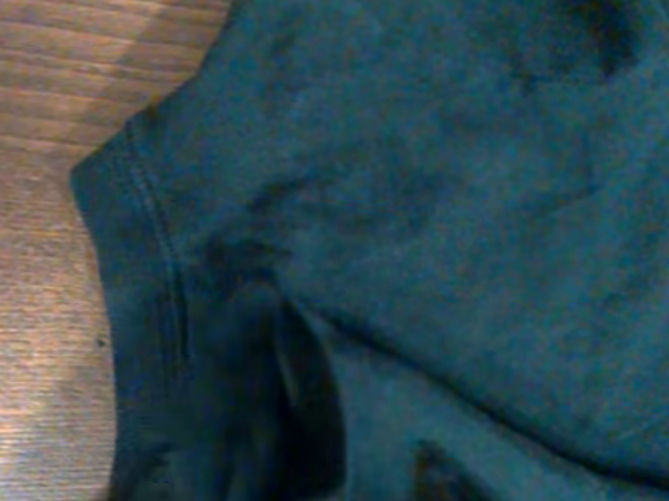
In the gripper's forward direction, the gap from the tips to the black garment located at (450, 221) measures 8.7 cm.
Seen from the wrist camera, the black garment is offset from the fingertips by 4.8 cm to the right.
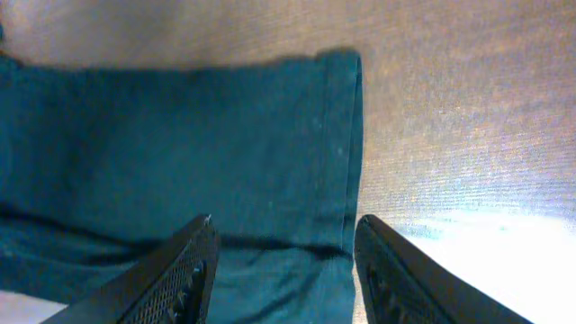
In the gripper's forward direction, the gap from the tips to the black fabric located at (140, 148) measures 19.8 cm.
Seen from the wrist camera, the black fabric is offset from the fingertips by 14.7 cm to the left.
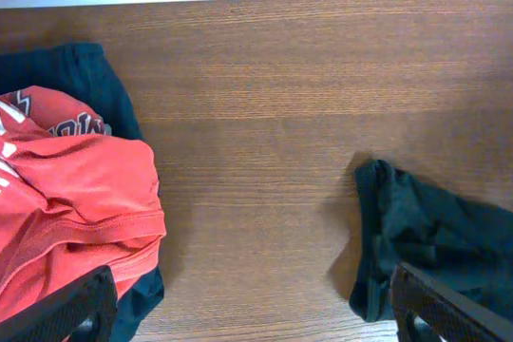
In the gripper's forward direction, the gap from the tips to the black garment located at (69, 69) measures 26.8 cm.
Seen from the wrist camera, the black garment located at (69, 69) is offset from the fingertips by 19.8 cm to the left.
